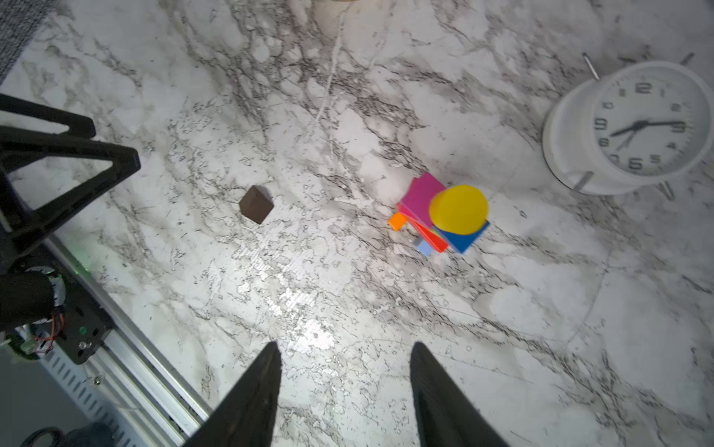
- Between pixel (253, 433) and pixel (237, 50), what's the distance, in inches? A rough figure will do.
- 15in
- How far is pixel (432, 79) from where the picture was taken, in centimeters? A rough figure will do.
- 29cm
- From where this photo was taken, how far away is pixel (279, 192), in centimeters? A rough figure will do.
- 31cm
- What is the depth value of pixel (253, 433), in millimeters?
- 71mm
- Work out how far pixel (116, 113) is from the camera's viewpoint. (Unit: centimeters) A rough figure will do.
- 34cm
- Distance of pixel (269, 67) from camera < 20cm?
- no
